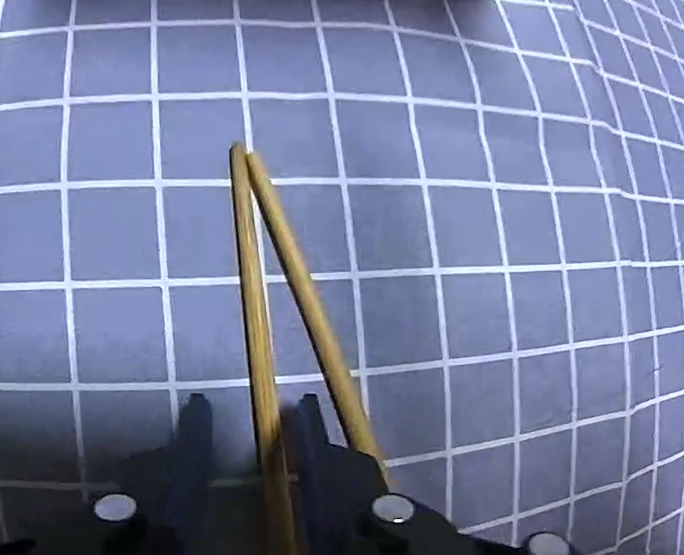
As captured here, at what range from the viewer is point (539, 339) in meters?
0.163

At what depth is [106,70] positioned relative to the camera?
0.132 m

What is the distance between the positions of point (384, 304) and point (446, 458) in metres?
0.051

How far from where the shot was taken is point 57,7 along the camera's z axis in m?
0.130

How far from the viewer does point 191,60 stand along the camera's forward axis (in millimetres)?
140

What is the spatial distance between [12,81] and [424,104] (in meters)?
0.131

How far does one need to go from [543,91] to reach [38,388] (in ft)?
0.649

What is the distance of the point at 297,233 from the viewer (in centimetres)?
14.2

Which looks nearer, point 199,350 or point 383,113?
point 199,350

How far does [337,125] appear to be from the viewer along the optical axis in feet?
0.493

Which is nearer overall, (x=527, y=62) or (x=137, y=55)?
(x=137, y=55)

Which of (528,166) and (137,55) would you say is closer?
(137,55)

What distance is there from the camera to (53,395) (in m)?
0.117

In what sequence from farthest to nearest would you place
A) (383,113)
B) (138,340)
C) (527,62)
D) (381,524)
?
(527,62) > (383,113) > (138,340) > (381,524)

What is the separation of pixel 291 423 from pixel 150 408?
3.8 cm

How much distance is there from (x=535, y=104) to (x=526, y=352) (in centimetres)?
9.0

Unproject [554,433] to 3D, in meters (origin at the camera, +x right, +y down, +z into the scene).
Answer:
(0.075, 0.052, 0.161)

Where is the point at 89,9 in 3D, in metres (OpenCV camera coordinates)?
(-0.076, -0.087, 0.133)

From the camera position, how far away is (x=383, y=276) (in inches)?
5.84

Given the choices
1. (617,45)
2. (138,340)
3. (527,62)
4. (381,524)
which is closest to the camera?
(381,524)

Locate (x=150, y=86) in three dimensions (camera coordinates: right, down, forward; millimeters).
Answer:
(-54, -57, 135)

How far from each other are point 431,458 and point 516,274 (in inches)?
2.54

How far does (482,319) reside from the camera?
15.7 cm
